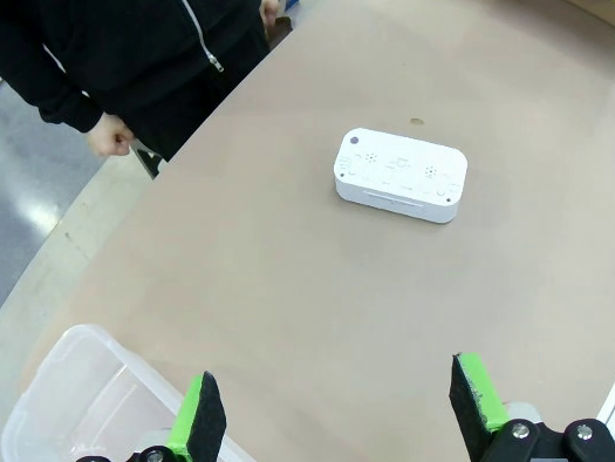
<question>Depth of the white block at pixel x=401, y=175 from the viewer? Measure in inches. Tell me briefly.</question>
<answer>Depth: 16.8 inches.</answer>
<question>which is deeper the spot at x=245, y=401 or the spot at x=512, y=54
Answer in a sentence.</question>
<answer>I think the spot at x=512, y=54.</answer>
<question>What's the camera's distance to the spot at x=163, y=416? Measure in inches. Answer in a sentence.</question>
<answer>The spot at x=163, y=416 sits about 16.6 inches away.</answer>
